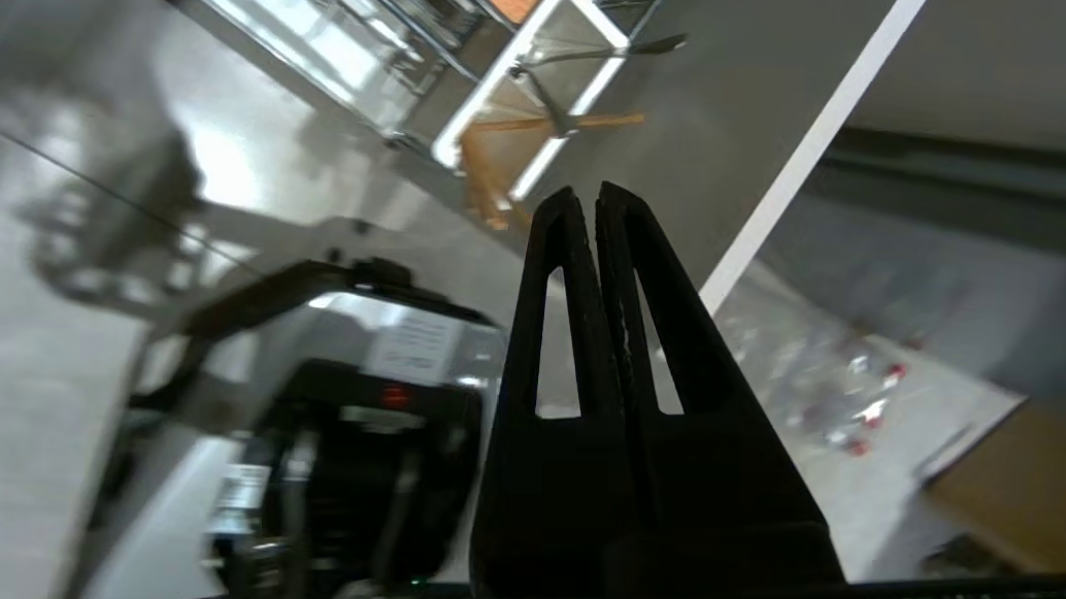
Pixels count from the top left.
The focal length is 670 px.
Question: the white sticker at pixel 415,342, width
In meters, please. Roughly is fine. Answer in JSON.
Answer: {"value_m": 0.10}

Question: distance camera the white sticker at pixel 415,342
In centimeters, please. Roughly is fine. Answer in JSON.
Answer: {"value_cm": 86}

